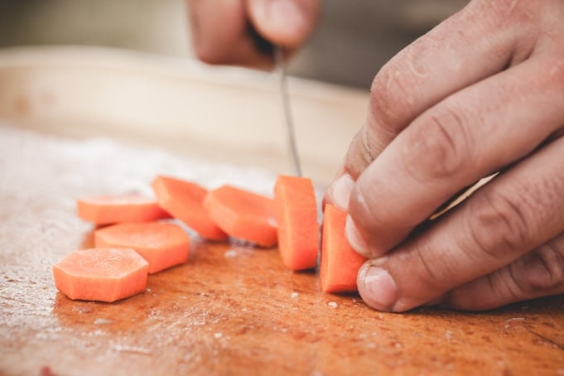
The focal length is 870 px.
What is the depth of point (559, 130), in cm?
22.9
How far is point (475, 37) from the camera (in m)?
0.23
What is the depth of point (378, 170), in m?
0.23
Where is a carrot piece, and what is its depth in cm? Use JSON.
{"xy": [101, 274], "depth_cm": 25.5}
